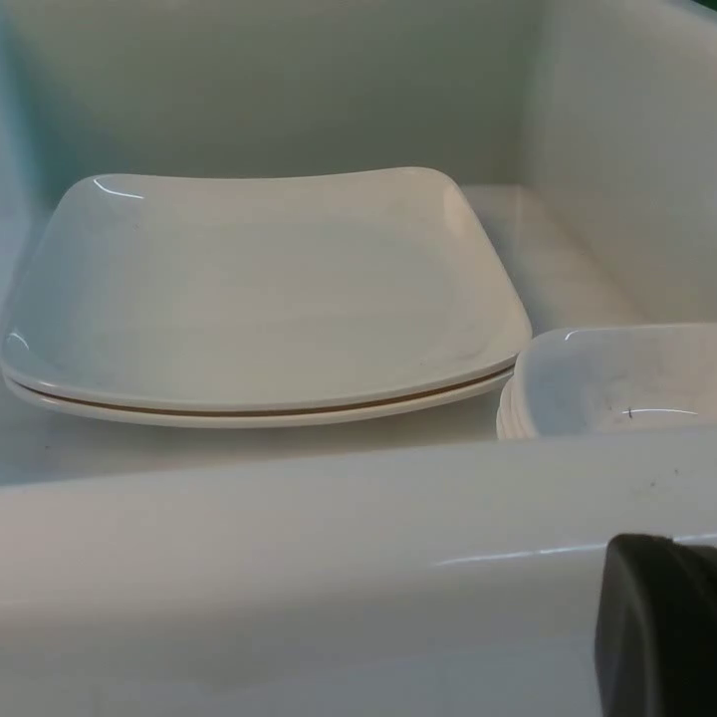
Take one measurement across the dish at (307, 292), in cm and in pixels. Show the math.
True span ≈ 24.2 cm
Opposite edges: (14, 298), (512, 286)
Span in pixels = √((512 - 14)² + (298 - 286)²) = 498 px
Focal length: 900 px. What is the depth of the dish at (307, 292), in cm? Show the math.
Distance = focal length · true span / span in pixels = 900 · 24.2 / 498 = 43.7 cm
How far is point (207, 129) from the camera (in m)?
0.575
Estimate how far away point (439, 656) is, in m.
0.144
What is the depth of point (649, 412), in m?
0.351
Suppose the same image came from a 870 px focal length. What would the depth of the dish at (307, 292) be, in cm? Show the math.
Distance = focal length · true span / span in pixels = 870 · 24.2 / 498 = 42.3 cm
